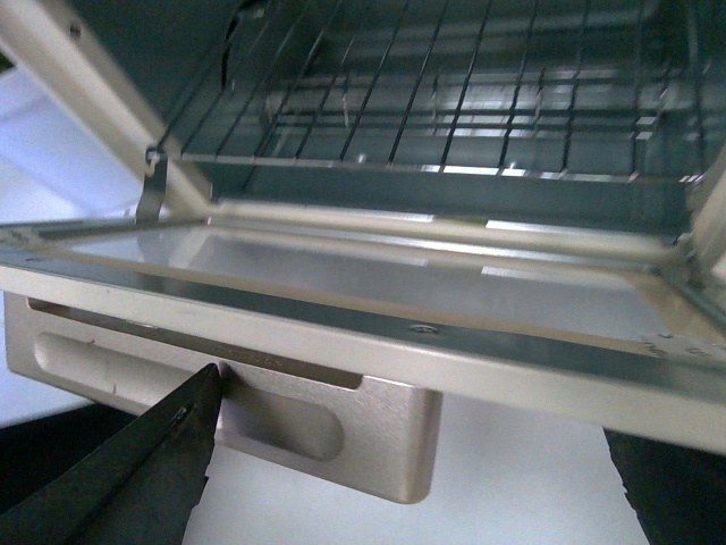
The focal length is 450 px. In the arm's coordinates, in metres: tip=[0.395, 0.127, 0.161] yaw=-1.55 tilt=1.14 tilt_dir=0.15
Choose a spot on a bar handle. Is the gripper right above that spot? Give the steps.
Bar handle: pixel (262, 396)
Spot straight below the gripper: (398, 379)
Gap right in the image ≈ -0.028 m
Gap up in the image ≈ -0.004 m
Image right, in the arm's axes = (cos(yaw), sin(yaw)) = (cos(-1.55), sin(-1.55)) = (0.021, -1.000)
Image up, in the arm's axes = (-sin(yaw), cos(yaw)) = (1.000, 0.021)
Move = gap right * image right + gap up * image up = -0.028 * (0.021, -1.000) + (-0.004) * (1.000, 0.021) = (-0.005, 0.028) m
Target = tip + move = (0.395, 0.127) + (-0.005, 0.028) = (0.390, 0.155) m
Distance to move = sqrt((-0.005)^2 + 0.028^2) = 0.028 m
Lined up (within 0.02 m)? 0.028 >= 0.02, so no
